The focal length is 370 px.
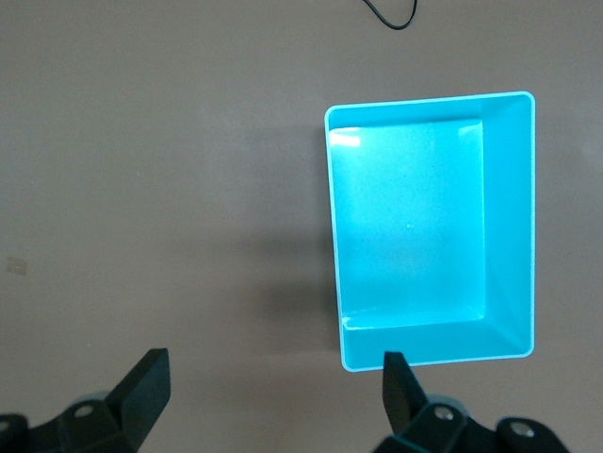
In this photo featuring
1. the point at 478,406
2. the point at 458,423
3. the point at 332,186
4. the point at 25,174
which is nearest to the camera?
the point at 458,423

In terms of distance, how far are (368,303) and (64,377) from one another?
0.474 m

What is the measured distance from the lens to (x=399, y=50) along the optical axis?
0.502 m

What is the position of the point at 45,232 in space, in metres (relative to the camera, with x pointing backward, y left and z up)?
(-0.524, 0.375, -0.007)

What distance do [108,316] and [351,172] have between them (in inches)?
16.41

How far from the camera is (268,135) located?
0.513 metres

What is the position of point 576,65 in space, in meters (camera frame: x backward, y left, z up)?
(-0.506, -0.381, 0.227)

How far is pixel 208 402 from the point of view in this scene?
0.555 meters

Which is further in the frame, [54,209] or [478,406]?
[478,406]

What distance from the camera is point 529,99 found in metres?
0.416

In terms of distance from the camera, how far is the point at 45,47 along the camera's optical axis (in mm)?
496

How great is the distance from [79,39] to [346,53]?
0.367m

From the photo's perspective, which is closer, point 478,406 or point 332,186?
point 332,186

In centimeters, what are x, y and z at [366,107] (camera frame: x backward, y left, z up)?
(-41.1, -7.1, 13.6)

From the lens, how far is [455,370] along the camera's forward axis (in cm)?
55.3

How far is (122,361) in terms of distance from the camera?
21.52 inches

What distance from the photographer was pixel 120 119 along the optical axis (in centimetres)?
50.8

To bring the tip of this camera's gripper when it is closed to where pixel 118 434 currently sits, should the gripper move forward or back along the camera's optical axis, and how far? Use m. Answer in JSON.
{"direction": "back", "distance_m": 0.069}

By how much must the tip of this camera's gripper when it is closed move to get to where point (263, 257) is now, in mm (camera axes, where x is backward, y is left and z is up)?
(-368, 48, 17)

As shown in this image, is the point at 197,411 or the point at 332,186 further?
the point at 197,411

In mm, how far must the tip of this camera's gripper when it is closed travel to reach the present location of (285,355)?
406

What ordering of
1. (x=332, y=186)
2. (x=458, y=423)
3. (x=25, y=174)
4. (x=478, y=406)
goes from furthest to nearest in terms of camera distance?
(x=478, y=406), (x=25, y=174), (x=332, y=186), (x=458, y=423)

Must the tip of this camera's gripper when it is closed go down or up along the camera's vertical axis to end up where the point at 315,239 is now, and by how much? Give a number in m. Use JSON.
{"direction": "up", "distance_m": 0.043}

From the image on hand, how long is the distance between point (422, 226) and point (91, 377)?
54.5 cm

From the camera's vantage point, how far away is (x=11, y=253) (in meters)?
0.527

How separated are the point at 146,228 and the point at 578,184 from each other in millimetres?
629

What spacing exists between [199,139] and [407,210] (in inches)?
12.35
